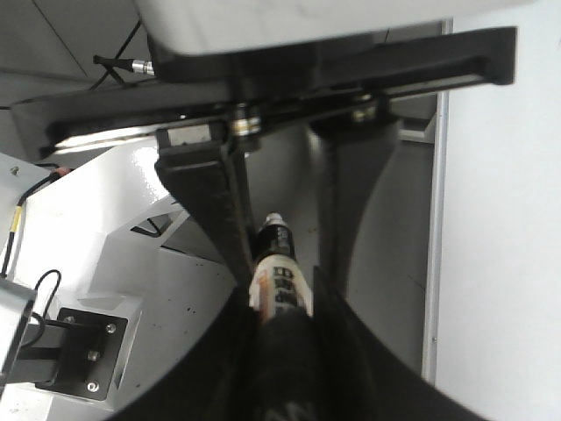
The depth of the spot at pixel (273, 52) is 10.3cm.
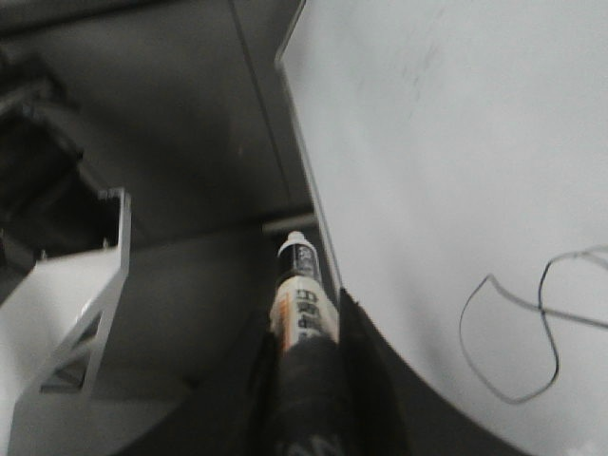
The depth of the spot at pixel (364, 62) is 54.1cm.
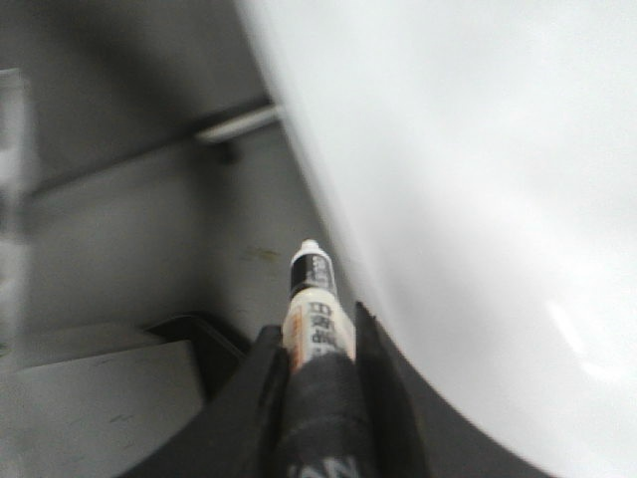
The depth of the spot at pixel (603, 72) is 25.5cm.
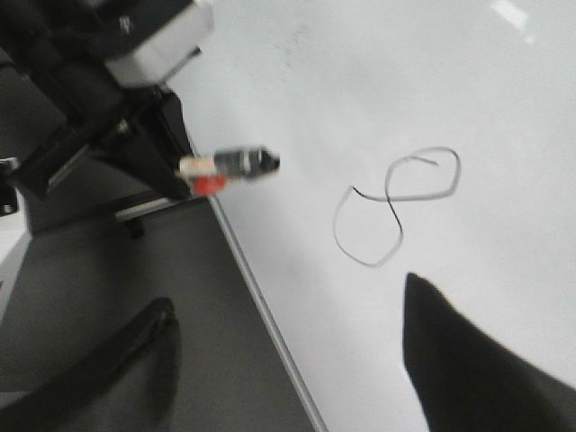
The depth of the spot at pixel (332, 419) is 50.6cm.
